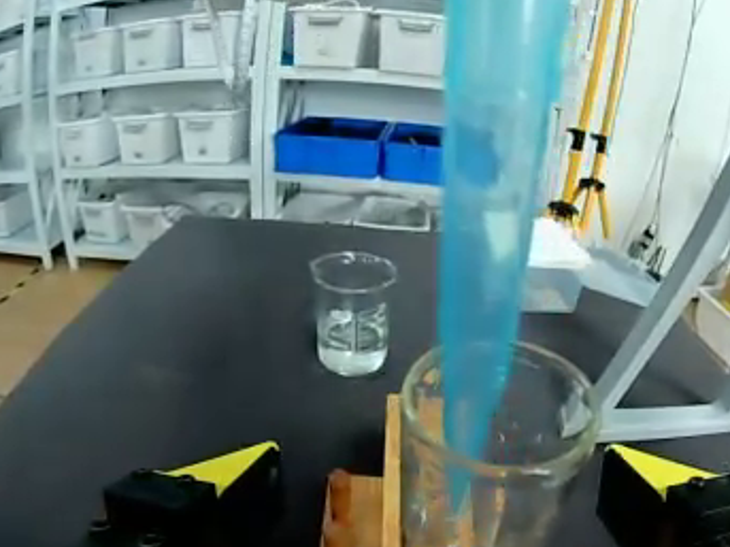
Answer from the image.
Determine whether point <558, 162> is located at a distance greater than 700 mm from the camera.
yes

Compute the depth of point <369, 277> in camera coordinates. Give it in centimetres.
36.1

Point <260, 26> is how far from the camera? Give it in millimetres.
1528

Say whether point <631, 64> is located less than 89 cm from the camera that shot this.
no

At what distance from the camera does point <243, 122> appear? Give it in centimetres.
184.4

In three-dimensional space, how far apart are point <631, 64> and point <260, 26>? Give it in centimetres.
180.9

